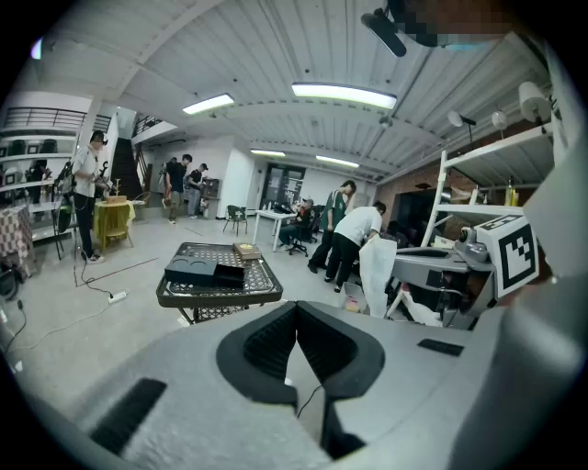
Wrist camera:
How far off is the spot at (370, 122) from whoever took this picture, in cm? Approximately 178.7 cm.
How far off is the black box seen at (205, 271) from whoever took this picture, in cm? Approximately 58.2 cm.
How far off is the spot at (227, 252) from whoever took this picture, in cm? Approximately 98.0 cm.
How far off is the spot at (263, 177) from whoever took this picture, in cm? Approximately 545.5 cm.
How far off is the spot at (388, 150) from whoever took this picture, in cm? Approximately 266.1 cm.
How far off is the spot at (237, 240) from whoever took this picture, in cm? Approximately 300.9 cm.
